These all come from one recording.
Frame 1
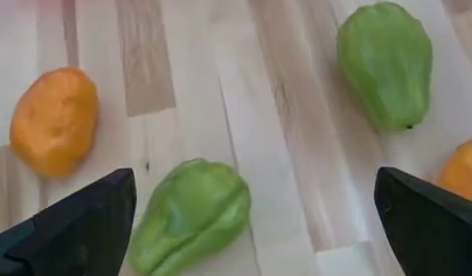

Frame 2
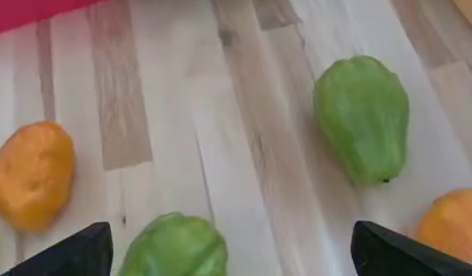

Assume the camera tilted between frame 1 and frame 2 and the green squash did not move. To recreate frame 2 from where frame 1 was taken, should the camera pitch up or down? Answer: up
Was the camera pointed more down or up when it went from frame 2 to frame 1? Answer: down
